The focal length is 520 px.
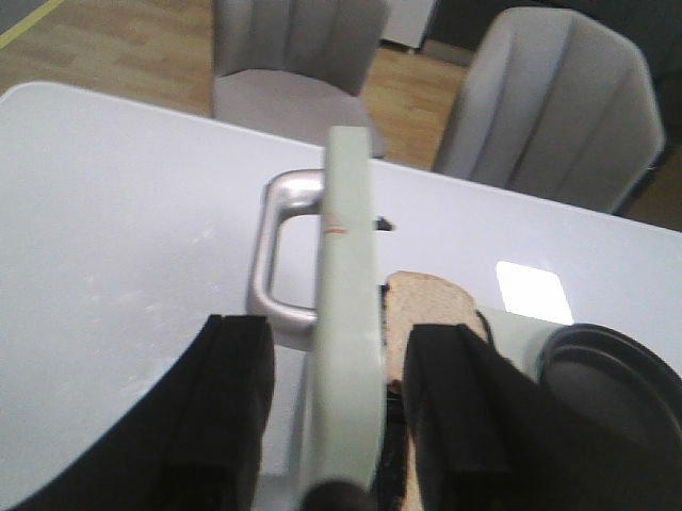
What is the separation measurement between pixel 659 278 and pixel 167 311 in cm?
69.6

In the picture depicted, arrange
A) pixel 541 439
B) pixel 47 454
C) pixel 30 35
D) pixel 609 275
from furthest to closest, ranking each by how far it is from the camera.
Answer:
pixel 30 35 → pixel 609 275 → pixel 47 454 → pixel 541 439

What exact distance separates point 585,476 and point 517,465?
1.1 centimetres

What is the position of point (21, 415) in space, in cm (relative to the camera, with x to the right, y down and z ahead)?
(-24.9, 14.3, 40.9)

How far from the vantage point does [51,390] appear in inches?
16.94

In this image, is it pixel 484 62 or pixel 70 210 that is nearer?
pixel 70 210

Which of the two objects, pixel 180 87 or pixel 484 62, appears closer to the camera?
pixel 484 62

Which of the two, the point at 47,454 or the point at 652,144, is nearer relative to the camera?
the point at 47,454

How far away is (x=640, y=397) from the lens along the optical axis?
1.717ft

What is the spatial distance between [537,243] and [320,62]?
3.427ft

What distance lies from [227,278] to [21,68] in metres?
2.00

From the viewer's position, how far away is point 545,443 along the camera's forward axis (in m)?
0.07

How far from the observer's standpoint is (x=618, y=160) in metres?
1.21

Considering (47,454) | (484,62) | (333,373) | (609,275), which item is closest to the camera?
(333,373)

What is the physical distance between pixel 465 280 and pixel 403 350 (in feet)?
0.77

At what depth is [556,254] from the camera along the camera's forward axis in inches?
29.67

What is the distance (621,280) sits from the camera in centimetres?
75.4

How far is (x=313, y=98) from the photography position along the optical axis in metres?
1.53

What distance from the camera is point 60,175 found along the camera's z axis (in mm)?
607

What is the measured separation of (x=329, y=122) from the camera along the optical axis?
145.5 centimetres

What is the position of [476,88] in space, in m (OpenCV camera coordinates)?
(0.295, -0.313, 1.149)

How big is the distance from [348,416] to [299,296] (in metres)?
0.34

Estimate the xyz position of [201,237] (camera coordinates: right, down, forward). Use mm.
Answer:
(-159, 7, 594)
